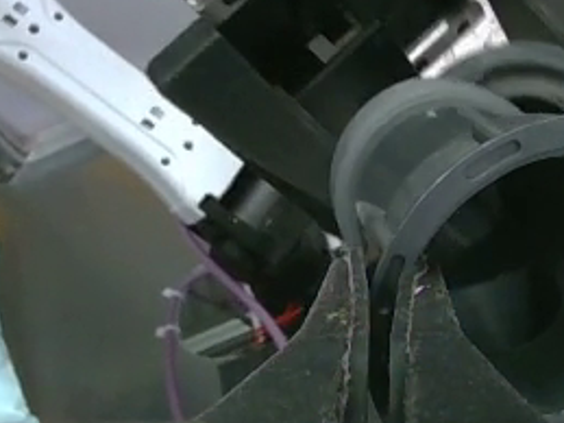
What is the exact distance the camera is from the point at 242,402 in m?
0.089

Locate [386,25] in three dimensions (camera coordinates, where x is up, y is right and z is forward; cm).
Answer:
(5.9, 3.3, 26.7)

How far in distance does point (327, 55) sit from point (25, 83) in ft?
1.164

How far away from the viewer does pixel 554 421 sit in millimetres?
154

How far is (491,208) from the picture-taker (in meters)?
0.169

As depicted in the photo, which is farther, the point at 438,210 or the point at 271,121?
the point at 271,121

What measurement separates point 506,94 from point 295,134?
0.193 ft

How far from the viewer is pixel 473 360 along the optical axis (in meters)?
0.096

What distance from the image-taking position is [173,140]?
0.589 metres

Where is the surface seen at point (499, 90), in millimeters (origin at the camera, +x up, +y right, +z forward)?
(33, 59, 225)

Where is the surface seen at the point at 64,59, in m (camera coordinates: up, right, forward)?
(0.097, -0.135, 0.567)

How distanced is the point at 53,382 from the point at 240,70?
580 mm

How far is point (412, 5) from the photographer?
27.4cm

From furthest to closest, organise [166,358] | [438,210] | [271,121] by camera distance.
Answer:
[166,358] > [271,121] > [438,210]

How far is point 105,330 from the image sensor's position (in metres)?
0.762

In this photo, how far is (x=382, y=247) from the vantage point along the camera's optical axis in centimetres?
13.3

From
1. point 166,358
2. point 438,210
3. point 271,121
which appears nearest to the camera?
point 438,210

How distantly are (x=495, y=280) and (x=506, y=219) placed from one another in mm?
13

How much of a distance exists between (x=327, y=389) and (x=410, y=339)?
18mm

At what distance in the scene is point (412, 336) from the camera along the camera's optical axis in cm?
10.5

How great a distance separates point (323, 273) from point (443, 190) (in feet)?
1.859
